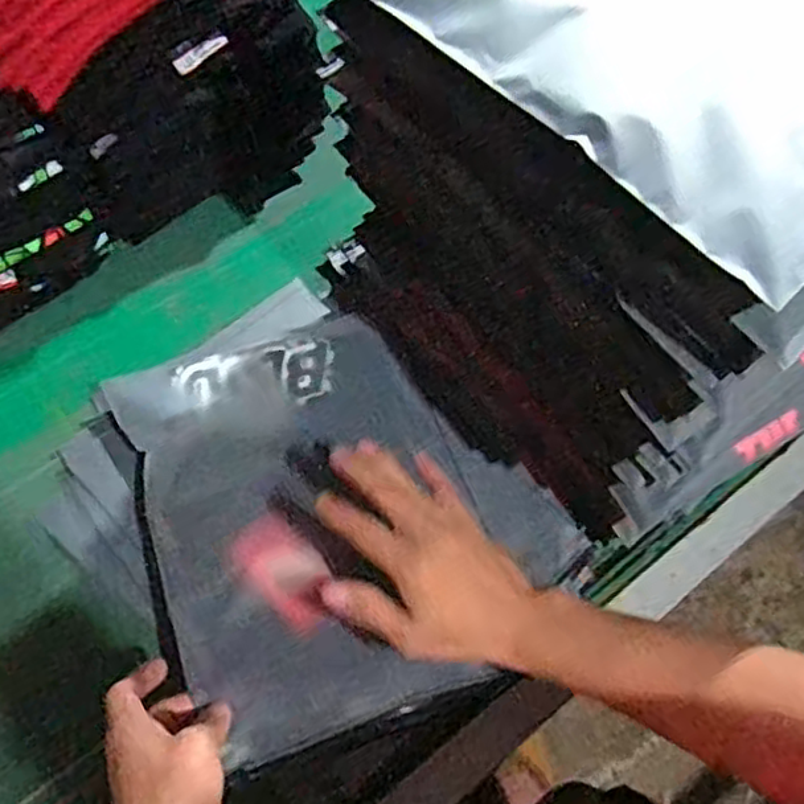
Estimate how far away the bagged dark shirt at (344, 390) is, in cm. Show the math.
Opposite edges: (273, 293), (480, 684)
Physical size ~ 34.4 cm
Apparent size = sqrt((480 - 273)**2 + (684 - 293)**2) = 442 px
Focal length ~ 810 px
Distance from the camera = focal length * physical size / apparent size = 810 * 34.4 / 442 = 63.0 cm
